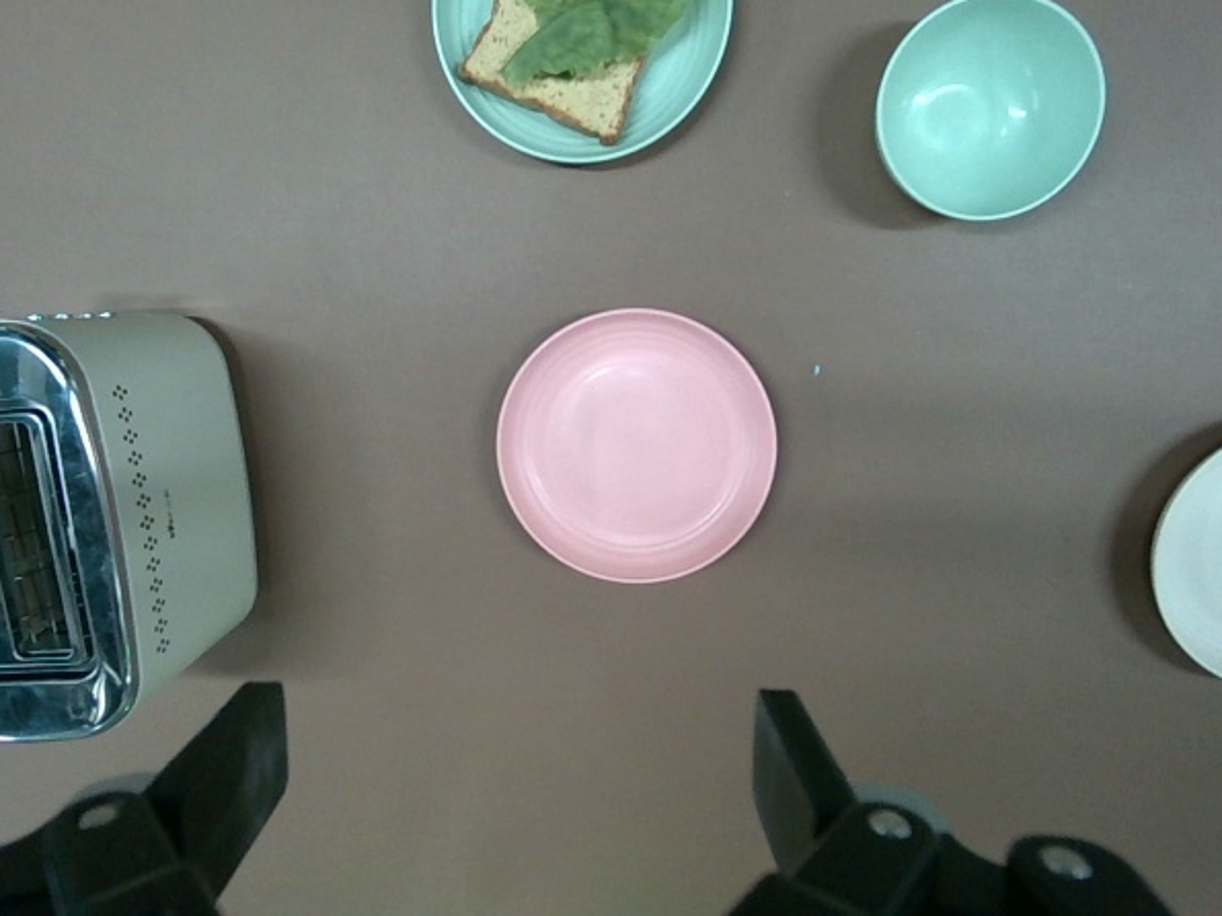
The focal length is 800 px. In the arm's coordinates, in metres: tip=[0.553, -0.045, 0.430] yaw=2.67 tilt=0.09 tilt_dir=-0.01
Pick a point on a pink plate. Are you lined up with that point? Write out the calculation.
Pink plate: at (635, 444)
Where the gripper would land: (606, 440)
Error right in the image ≈ 0.021 m
Error up in the image ≈ -0.003 m
Image right, in the arm's axes = (cos(yaw), sin(yaw)) = (cos(2.67), sin(2.67)) = (-0.891, 0.454)
Image up, in the arm's axes = (-sin(yaw), cos(yaw)) = (-0.454, -0.891)
Move = error right · image right + error up · image up = 0.021 · (-0.891, 0.454) + (-0.003) · (-0.454, -0.891) = (-0.017, 0.012) m
New position = tip + move = (0.553, -0.045) + (-0.017, 0.012) = (0.536, -0.033) m
Distance to move = √((-0.017)² + 0.012²) = 0.021 m
Lined up (within 0.02 m)? 0.021 ≥ 0.02, so no
